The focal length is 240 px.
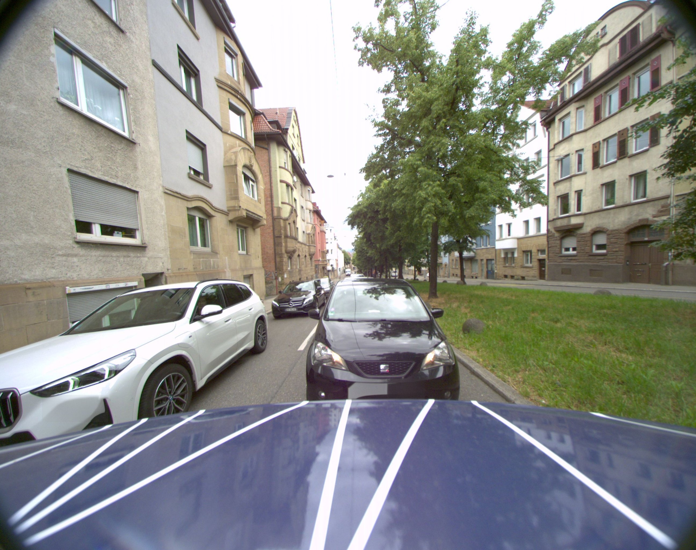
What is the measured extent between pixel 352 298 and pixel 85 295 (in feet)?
22.3

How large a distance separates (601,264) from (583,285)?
2.02m

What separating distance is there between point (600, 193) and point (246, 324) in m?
25.6

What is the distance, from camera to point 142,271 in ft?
25.0

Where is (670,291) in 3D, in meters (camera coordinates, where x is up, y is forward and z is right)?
(-0.70, 12.70, 16.71)

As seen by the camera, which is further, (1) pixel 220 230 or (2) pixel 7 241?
(1) pixel 220 230

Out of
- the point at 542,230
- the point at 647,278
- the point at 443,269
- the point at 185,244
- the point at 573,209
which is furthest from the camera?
the point at 443,269

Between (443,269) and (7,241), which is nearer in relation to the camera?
(7,241)

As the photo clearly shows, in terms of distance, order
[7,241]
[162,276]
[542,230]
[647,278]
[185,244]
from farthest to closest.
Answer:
1. [542,230]
2. [647,278]
3. [185,244]
4. [162,276]
5. [7,241]

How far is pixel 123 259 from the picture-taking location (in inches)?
276

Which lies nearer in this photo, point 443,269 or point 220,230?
point 220,230

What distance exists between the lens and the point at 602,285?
17309 mm

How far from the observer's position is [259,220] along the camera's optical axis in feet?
51.4

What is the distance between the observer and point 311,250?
3535 centimetres

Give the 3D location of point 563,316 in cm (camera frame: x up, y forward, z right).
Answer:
(-98, 624, 547)

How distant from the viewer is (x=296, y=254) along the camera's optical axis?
1076 inches

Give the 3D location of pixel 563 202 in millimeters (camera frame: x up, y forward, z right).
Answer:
(6701, 21846, 19161)

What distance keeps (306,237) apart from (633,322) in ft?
104

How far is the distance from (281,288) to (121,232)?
14.8m

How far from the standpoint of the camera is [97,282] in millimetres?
6262

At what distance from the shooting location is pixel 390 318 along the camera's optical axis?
4.13 m

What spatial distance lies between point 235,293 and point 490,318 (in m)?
6.35

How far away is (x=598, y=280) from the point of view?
18.5m
